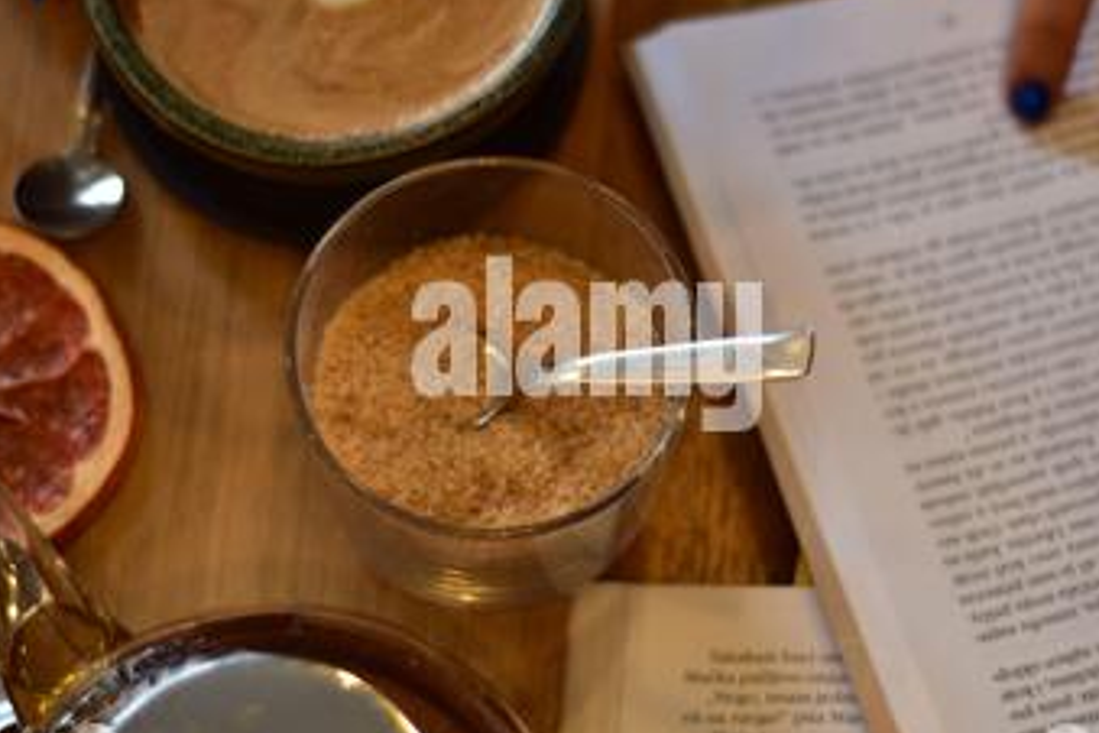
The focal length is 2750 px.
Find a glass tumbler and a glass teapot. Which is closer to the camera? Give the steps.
Glass tumbler: at (468, 215), depth ~ 59.0 cm
Glass teapot: at (228, 715), depth ~ 50.7 cm
Comparison: 50.7 < 59.0
Closer: glass teapot
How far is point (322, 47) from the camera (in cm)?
59.2
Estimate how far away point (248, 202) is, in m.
0.605
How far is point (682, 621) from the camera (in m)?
0.592
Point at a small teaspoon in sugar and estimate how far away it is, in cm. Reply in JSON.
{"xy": [662, 368], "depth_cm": 55.8}
